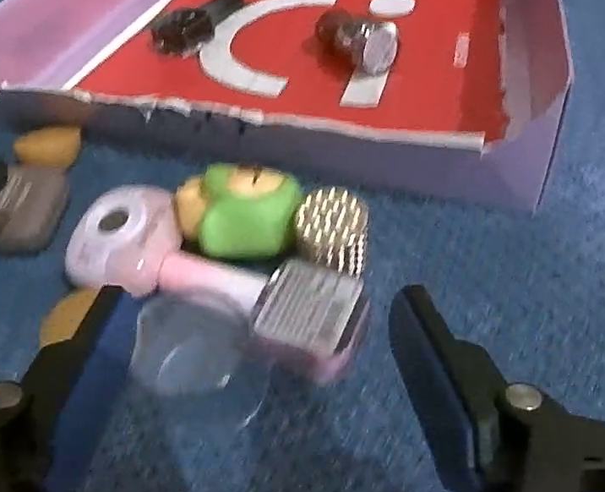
Compared with the point at 5,80, is the point at 367,347 farther from the camera?
Answer:
no
Say which is more distant from the camera: the point at 465,30 or the point at 455,219.
Answer:
the point at 465,30
camera to the point at 546,357 distance pls
Answer:
0.169 metres
